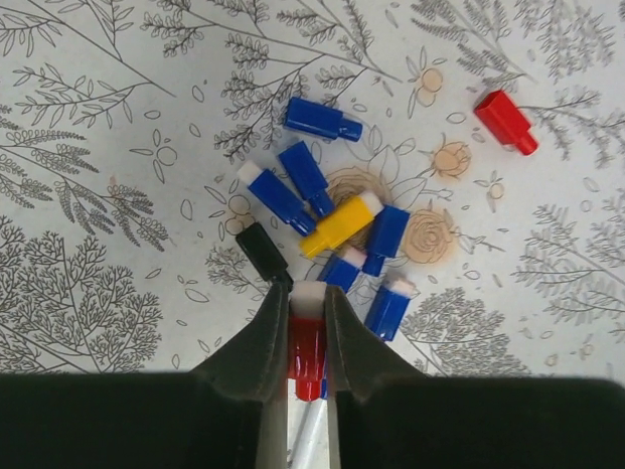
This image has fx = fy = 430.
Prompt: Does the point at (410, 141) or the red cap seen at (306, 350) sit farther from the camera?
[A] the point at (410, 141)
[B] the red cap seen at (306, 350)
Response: [A] the point at (410, 141)

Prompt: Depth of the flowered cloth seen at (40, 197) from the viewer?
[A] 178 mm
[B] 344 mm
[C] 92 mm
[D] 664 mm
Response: [A] 178 mm

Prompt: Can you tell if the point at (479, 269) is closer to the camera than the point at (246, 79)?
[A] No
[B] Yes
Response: [A] No

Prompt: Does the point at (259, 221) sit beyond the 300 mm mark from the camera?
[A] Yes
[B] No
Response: [B] No

